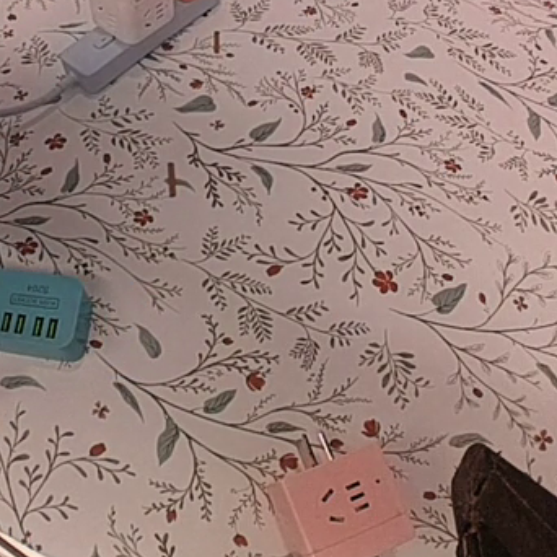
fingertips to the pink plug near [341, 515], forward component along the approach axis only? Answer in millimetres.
About 94 millimetres.
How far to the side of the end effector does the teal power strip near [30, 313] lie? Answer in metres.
Left: 0.114 metres.
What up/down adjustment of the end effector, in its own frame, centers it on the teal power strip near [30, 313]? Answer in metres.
Down: 0.115 metres.
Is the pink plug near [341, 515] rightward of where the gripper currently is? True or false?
True.
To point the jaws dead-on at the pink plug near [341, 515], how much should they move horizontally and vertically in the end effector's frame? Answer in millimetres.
Right: 65 millimetres / down: 158 millimetres.
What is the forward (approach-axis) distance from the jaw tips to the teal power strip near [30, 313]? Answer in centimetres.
About 21.2 centimetres.
